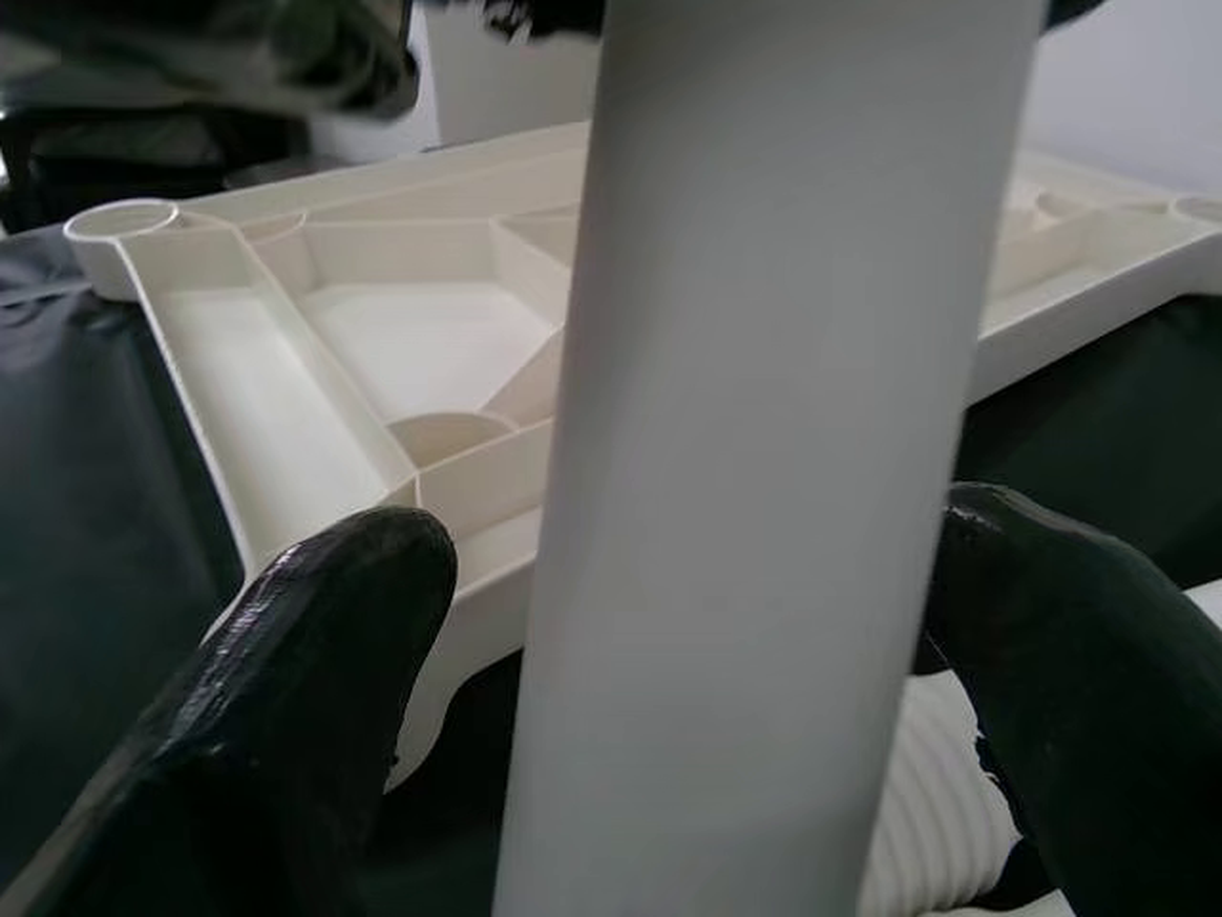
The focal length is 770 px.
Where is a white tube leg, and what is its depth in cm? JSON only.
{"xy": [799, 157], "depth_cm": 6.6}
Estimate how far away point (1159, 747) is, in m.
0.060
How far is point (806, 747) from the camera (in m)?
0.070
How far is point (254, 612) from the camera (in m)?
0.069
